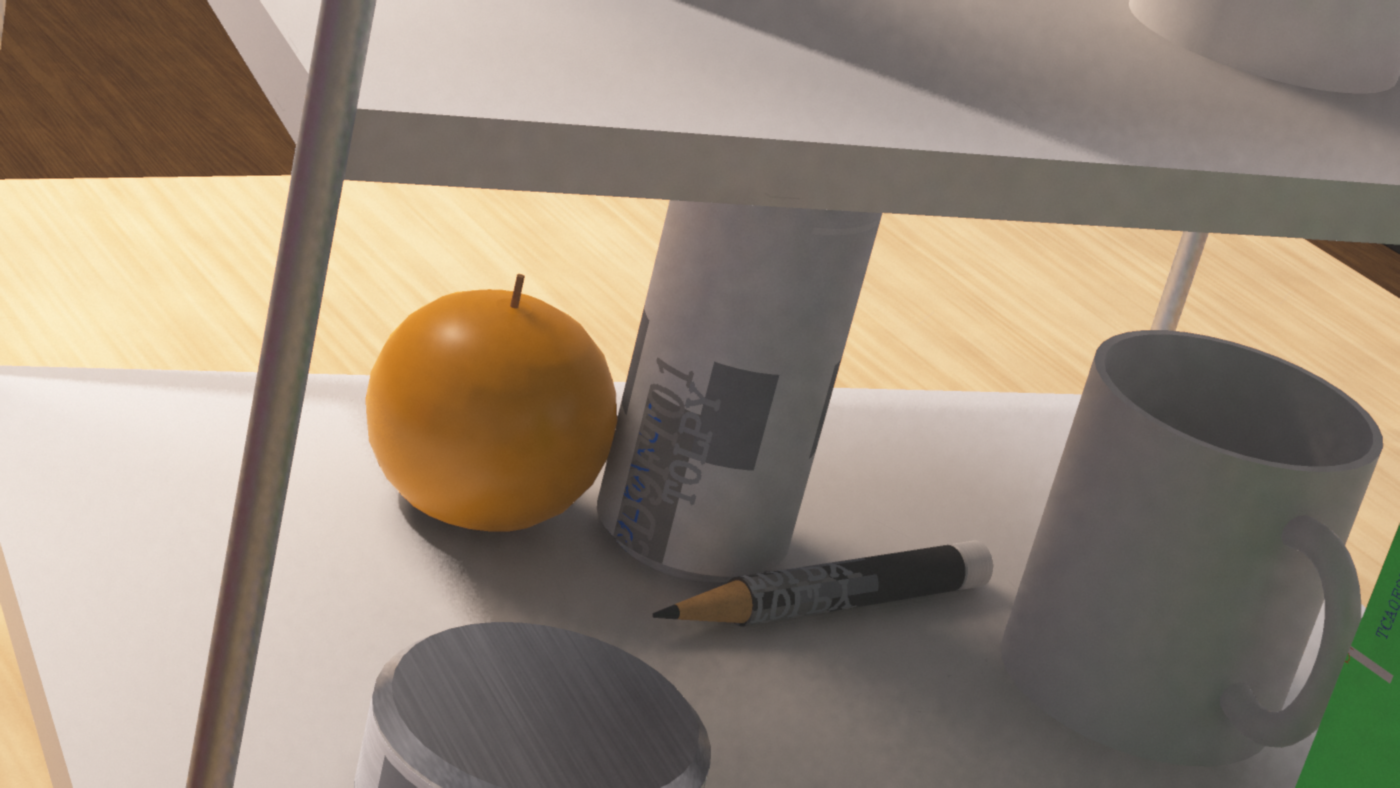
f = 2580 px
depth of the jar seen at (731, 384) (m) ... 0.744
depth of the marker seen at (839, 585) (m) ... 0.773
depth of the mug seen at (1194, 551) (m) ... 0.718
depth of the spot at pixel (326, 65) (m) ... 0.440
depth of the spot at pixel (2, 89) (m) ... 3.410
